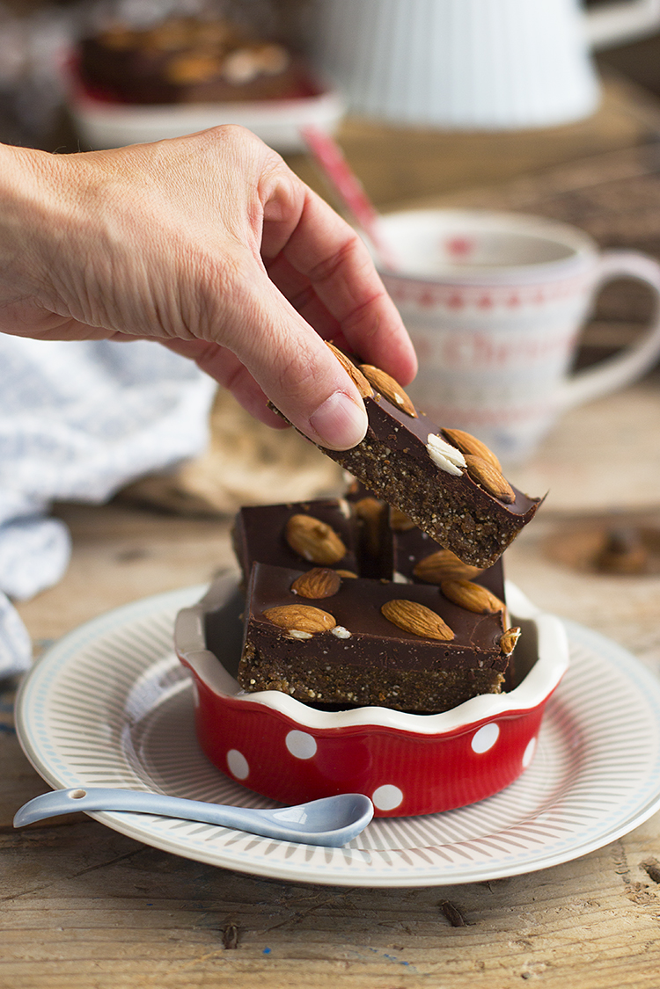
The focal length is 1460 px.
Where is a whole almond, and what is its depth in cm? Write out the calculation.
Location: (416, 619)
Edge pixels: (383, 604), (453, 636)
Size in the image = √((453 - 383)² + (636 - 604)²) = 77 px
Actual size ≈ 2.3 cm
Distance = focal length · actual size / size in the image = 1460 · 2.3 / 77 = 43.6 cm
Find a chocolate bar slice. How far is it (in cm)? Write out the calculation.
Location: (367, 642)
Edge pixels: (246, 626), (508, 659)
Size in the image = √((508 - 246)² + (659 - 626)²) = 264 px
Actual size ≈ 7.9 cm
Distance = focal length · actual size / size in the image = 1460 · 7.9 / 264 = 43.7 cm
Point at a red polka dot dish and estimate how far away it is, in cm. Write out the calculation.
Location: (364, 735)
Edge pixels: (195, 709), (537, 735)
Size in the image = √((537 - 195)² + (735 - 709)²) = 343 px
Actual size ≈ 10.4 cm
Distance = focal length · actual size / size in the image = 1460 · 10.4 / 343 = 44.3 cm
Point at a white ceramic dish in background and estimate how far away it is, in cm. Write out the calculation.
Location: (200, 118)
Edge pixels: (73, 119), (342, 116)
Size in the image = √((342 - 73)² + (119 - 116)²) = 269 px
Actual size ≈ 14.9 cm
Distance = focal length · actual size / size in the image = 1460 · 14.9 / 269 = 80.9 cm
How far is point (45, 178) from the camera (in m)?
0.416
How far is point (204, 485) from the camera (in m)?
0.676
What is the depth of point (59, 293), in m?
0.431
